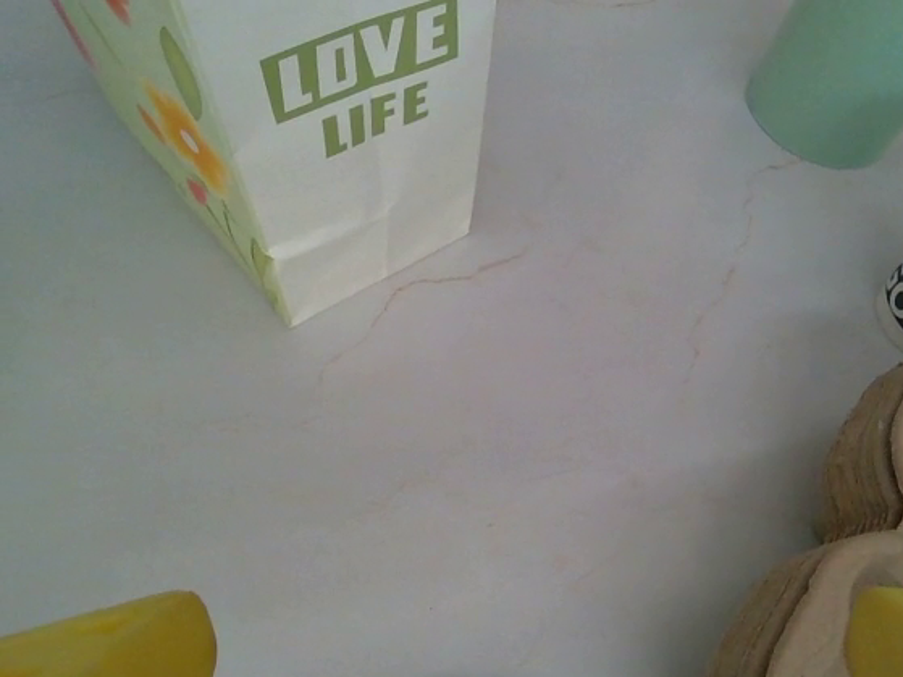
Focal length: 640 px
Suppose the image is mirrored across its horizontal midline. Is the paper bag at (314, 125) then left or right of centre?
left

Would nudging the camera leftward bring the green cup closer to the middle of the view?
no

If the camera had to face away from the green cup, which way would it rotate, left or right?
left

